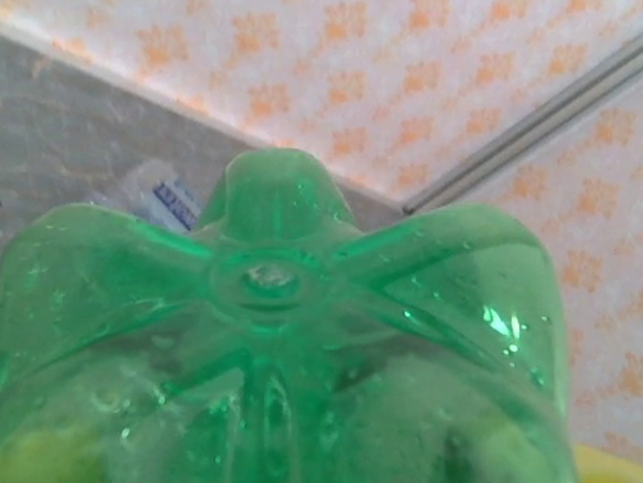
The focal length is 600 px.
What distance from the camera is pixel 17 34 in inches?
19.57

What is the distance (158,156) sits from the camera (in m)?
0.541

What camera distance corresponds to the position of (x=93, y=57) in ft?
1.848

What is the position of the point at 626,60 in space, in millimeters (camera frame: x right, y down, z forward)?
(378, -225, 766)

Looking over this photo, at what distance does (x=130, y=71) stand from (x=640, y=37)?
613 mm

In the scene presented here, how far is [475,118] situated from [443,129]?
0.147 ft

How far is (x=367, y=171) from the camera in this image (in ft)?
2.788

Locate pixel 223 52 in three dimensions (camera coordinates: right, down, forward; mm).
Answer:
(-102, -196, 613)

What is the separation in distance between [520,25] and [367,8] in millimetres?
198

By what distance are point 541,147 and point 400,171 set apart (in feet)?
0.627

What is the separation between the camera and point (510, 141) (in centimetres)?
84.8

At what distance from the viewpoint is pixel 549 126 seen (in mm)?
819

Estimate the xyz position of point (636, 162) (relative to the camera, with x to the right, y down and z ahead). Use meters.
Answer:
(0.383, -0.097, 0.759)

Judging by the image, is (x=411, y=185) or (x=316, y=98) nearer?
(x=316, y=98)

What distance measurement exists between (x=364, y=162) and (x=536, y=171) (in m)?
0.236

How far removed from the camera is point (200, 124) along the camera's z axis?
2.040 ft

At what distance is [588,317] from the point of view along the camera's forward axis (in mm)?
756

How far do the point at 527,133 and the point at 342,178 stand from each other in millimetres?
260

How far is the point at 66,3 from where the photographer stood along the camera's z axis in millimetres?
517
